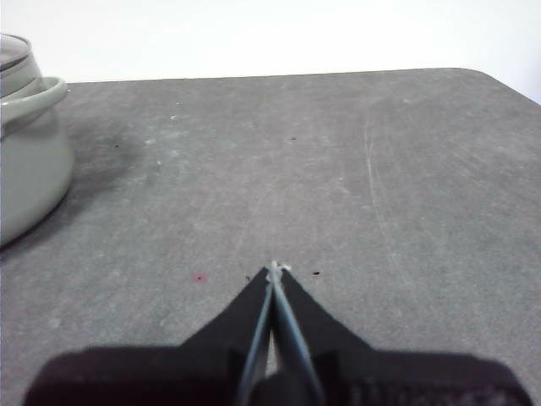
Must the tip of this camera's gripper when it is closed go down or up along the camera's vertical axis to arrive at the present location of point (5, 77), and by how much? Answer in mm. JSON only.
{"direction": "up", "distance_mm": 119}

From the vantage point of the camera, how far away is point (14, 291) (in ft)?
0.94

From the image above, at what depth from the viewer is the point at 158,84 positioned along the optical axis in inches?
27.58

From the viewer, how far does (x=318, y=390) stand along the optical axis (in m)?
0.07

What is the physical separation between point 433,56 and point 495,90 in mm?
135

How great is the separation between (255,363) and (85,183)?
38.5cm

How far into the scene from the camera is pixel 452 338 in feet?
0.80

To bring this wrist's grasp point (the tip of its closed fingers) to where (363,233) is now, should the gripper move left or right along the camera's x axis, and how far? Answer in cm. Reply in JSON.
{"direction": "right", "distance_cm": 7.6}

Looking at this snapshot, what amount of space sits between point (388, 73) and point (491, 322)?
0.58 metres

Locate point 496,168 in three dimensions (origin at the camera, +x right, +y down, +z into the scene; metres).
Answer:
(0.239, -0.036, 0.417)

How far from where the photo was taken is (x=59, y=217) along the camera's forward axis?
0.36 meters

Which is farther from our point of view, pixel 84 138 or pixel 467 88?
pixel 467 88

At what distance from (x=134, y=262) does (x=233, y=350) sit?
27.1 cm

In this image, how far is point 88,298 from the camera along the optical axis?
0.28 meters

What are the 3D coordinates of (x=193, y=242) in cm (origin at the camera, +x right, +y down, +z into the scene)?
(-7.2, 3.5, 32.7)

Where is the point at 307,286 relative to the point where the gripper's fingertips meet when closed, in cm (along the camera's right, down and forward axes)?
(2.2, 3.7, 15.0)

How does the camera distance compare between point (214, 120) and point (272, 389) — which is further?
point (214, 120)

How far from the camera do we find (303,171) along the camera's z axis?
0.42 metres

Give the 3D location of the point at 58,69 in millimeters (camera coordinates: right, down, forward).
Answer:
(-394, -238, 690)

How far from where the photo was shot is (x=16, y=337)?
0.825ft

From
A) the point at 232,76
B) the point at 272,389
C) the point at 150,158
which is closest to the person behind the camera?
the point at 272,389

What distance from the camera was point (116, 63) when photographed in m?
0.69

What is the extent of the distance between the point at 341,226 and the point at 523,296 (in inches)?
5.67

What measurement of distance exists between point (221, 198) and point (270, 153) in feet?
0.36

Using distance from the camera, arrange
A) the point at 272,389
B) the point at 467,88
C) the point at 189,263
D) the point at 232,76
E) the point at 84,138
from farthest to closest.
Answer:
the point at 232,76 > the point at 467,88 > the point at 84,138 > the point at 189,263 > the point at 272,389

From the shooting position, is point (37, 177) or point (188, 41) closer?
point (37, 177)

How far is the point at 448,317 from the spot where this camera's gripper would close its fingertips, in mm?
177
